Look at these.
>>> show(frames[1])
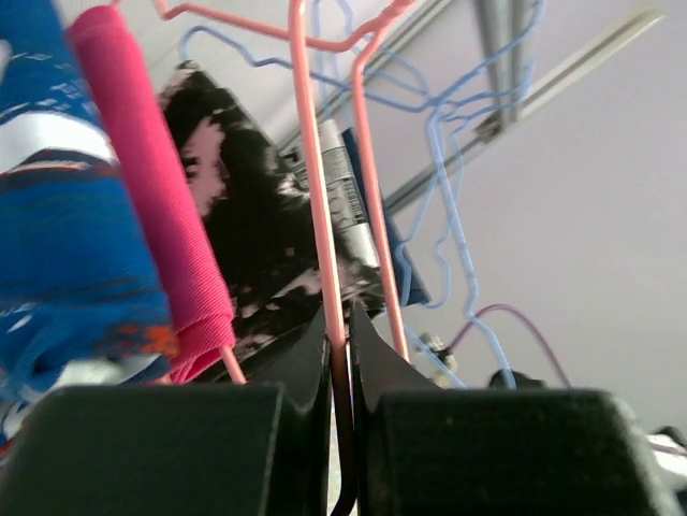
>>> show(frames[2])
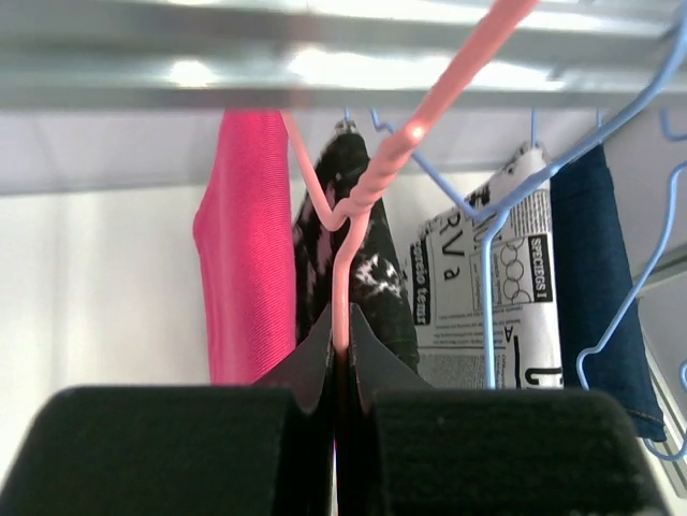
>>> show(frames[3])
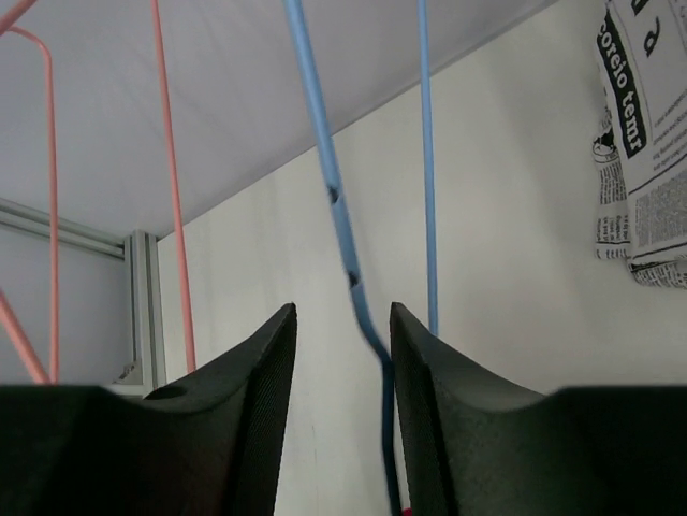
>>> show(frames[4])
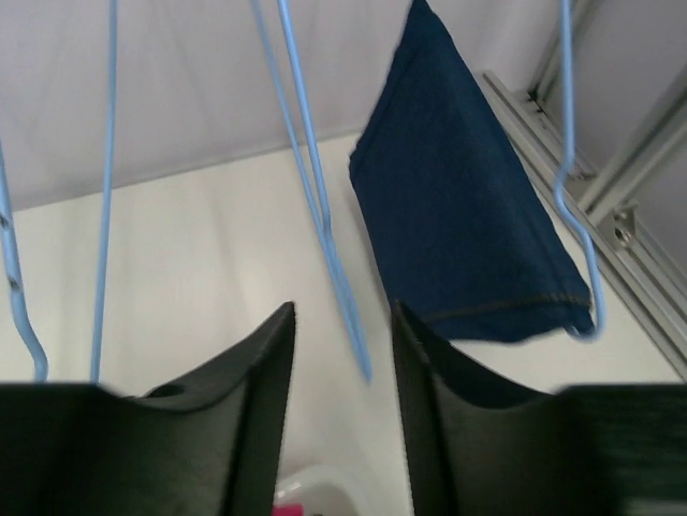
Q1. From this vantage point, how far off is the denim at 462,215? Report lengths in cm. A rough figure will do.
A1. 27

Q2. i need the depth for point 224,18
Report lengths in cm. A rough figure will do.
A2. 47

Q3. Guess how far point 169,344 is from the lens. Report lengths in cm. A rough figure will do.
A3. 48

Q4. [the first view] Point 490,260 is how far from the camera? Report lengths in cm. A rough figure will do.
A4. 87

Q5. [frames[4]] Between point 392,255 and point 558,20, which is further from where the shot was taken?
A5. point 558,20

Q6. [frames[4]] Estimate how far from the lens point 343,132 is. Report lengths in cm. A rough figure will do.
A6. 66

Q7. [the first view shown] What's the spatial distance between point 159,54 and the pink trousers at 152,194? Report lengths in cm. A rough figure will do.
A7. 43

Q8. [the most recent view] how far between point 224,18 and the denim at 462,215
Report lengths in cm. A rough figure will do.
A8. 38

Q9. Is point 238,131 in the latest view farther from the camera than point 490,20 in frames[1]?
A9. yes

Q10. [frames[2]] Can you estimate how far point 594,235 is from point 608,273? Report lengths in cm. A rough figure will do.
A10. 4

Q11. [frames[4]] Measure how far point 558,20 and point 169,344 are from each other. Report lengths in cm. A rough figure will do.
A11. 72

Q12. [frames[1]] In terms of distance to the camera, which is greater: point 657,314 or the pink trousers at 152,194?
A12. point 657,314

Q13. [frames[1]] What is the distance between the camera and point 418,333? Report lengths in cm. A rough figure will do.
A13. 96

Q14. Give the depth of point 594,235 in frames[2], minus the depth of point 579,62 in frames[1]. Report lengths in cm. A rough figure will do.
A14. -28

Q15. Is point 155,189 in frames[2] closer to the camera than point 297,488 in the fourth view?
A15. no

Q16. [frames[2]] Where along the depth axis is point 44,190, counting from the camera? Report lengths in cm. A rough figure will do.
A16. 56

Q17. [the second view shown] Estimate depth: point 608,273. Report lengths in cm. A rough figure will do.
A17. 36

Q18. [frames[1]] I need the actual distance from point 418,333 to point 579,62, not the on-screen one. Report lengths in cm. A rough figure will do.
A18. 61

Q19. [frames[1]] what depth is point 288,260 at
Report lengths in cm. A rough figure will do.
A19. 35

